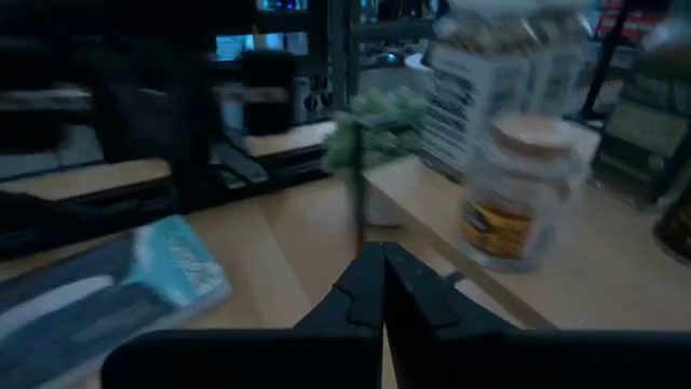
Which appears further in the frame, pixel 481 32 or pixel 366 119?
pixel 366 119

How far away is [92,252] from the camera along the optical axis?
360 millimetres

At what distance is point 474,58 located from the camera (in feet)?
0.570

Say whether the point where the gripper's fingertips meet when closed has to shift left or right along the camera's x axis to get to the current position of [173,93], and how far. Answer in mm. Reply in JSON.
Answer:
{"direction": "left", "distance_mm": 116}

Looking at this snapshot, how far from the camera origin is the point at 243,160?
486 mm

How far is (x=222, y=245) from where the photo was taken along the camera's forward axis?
0.380 metres

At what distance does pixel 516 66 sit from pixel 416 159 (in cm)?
8.4

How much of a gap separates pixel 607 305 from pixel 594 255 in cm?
3.0

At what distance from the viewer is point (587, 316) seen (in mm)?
131

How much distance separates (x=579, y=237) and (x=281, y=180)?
1.204 feet

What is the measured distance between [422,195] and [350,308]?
0.142m

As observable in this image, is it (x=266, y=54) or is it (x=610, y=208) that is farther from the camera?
(x=266, y=54)

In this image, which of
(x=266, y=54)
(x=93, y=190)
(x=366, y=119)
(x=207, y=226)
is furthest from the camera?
(x=93, y=190)

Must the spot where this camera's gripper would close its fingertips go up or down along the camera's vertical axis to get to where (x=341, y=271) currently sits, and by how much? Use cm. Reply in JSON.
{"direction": "down", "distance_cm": 5.8}

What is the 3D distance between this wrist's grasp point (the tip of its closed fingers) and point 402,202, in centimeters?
8.6

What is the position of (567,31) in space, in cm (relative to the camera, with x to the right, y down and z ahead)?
(12.2, -9.1, 19.3)

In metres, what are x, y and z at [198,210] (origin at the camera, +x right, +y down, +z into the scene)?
(-0.186, 0.018, 0.431)

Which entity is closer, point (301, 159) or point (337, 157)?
point (337, 157)

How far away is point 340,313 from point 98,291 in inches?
13.60

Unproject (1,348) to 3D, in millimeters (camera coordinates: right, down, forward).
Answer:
(-267, 118, 269)

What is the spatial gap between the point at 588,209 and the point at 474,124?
0.253 ft

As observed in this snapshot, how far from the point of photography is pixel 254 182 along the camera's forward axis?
450mm

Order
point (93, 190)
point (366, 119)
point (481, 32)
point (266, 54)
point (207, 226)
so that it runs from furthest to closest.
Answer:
point (93, 190) > point (207, 226) > point (366, 119) > point (266, 54) > point (481, 32)

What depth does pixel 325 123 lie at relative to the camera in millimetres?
659

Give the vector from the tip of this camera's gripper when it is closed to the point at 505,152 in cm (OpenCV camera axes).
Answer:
(5.3, -3.6, 3.1)

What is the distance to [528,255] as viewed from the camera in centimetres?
15.0

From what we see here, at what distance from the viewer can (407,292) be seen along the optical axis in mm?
73
